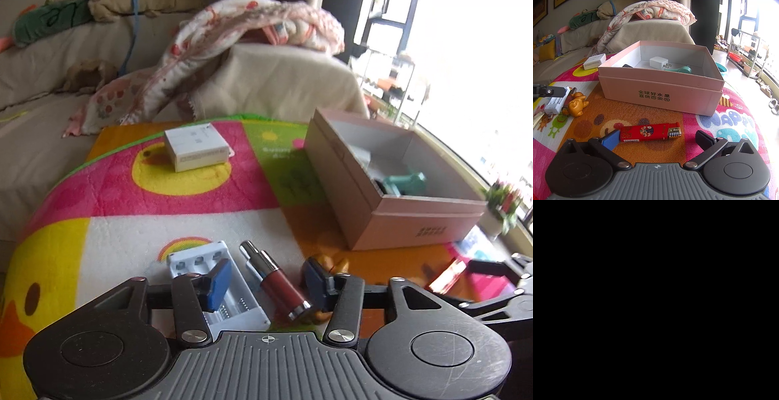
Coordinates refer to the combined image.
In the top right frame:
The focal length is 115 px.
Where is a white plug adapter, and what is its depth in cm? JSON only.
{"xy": [658, 63], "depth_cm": 28.9}
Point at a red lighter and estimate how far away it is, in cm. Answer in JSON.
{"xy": [650, 132], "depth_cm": 13.8}
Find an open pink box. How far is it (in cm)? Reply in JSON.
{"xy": [660, 90], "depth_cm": 16.5}
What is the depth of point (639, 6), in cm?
33.7
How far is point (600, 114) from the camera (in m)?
0.179
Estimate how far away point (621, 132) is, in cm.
13.4
